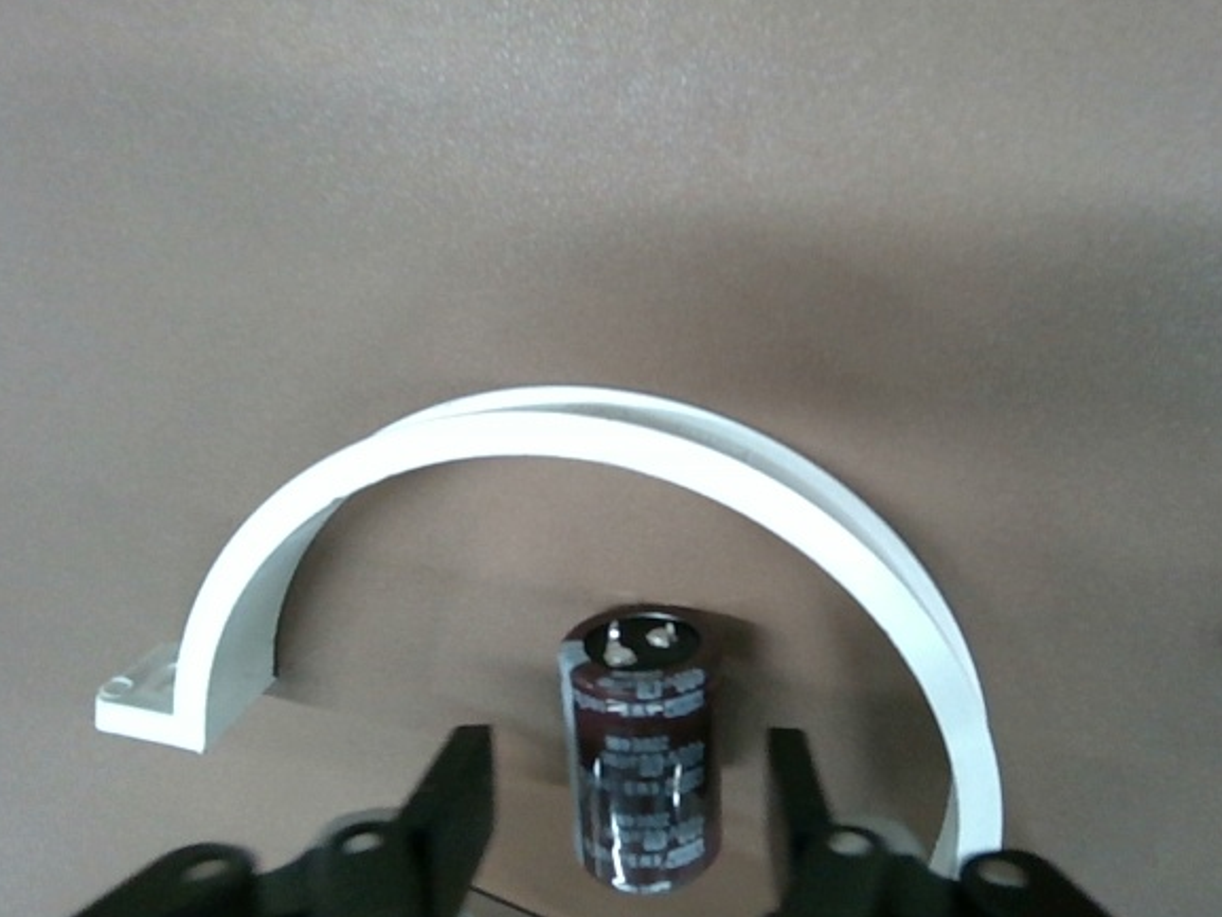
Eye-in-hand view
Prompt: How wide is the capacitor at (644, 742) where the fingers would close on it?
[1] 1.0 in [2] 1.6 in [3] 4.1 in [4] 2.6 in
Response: [1]

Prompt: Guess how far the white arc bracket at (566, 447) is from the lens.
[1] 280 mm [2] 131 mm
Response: [2]

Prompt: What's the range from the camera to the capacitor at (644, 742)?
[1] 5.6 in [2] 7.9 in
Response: [1]

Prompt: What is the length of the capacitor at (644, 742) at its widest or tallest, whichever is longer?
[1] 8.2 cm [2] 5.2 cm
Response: [2]

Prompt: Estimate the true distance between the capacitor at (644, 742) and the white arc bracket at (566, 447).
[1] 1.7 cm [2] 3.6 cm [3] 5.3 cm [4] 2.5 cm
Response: [3]

